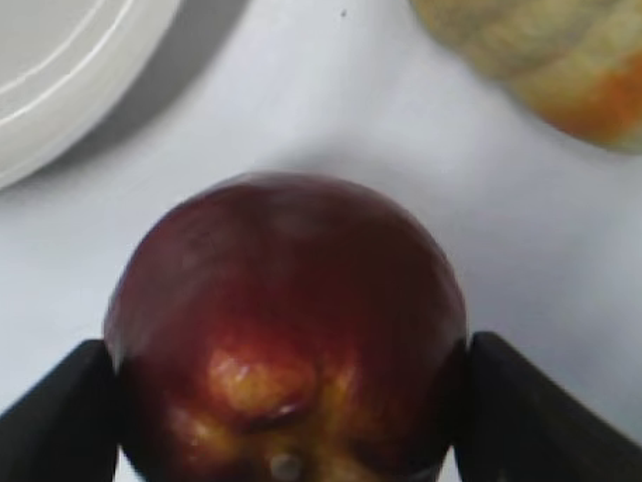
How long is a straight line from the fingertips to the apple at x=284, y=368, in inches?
About 1.0 in.
